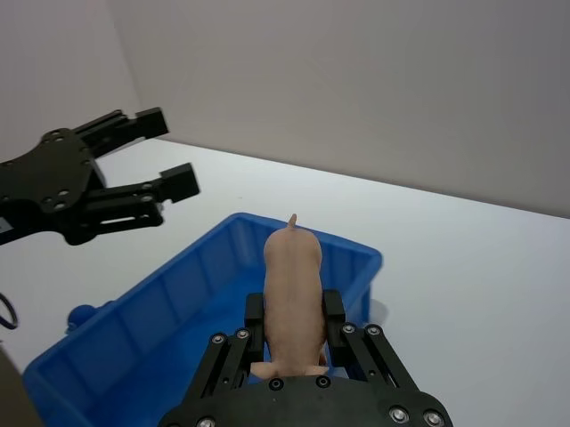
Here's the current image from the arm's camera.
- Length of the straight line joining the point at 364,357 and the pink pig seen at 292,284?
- 4.7 cm
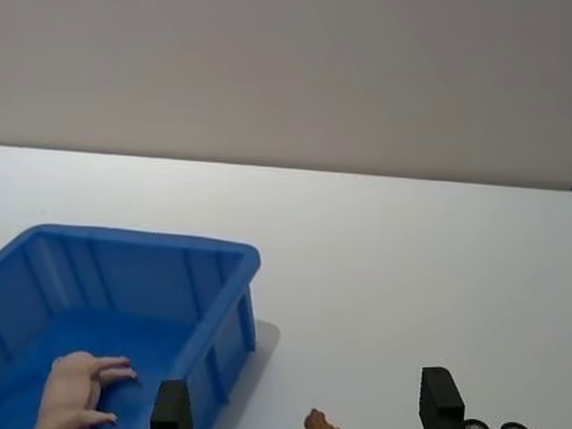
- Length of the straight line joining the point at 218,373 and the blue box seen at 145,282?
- 10.5 cm
